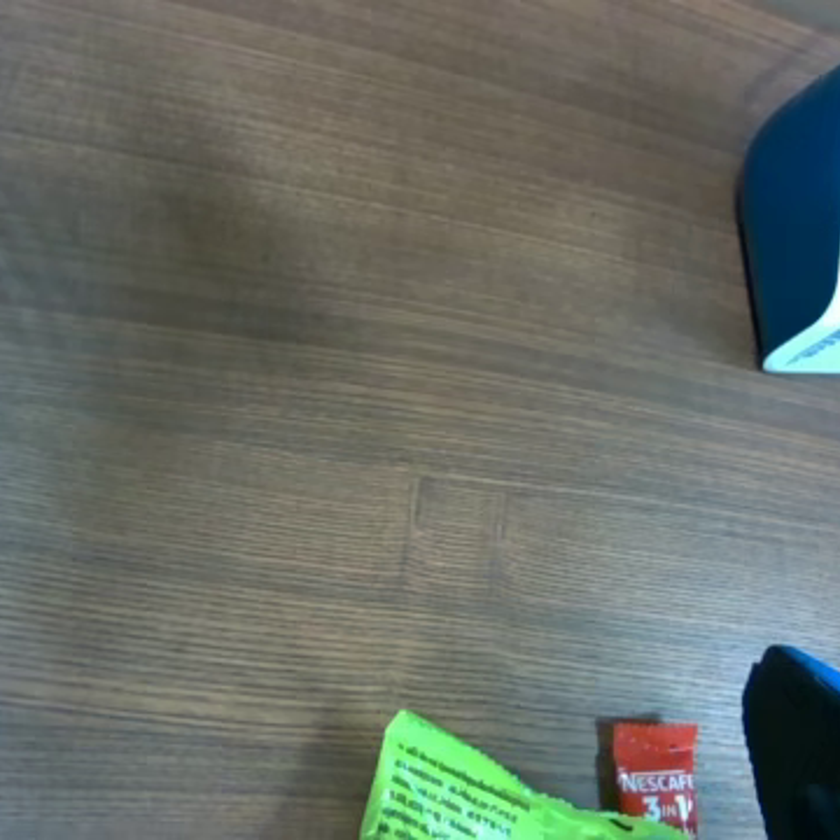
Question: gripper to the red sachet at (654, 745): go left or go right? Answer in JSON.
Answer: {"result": "right"}

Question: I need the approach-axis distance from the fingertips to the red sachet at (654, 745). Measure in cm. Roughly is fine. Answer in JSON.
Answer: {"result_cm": 13}

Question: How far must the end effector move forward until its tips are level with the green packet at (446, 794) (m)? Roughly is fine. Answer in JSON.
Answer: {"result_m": 0.10}

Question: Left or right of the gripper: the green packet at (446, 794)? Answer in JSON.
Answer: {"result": "right"}

